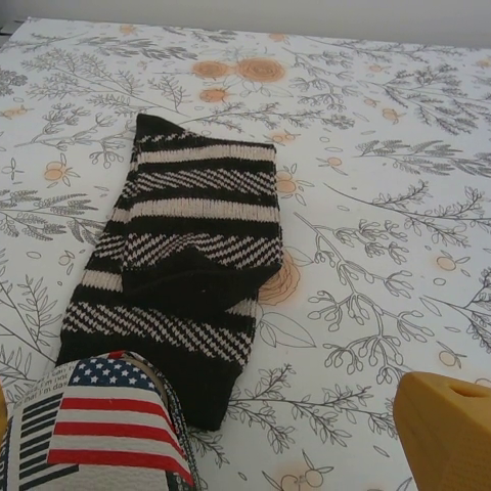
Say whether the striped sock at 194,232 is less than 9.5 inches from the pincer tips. yes
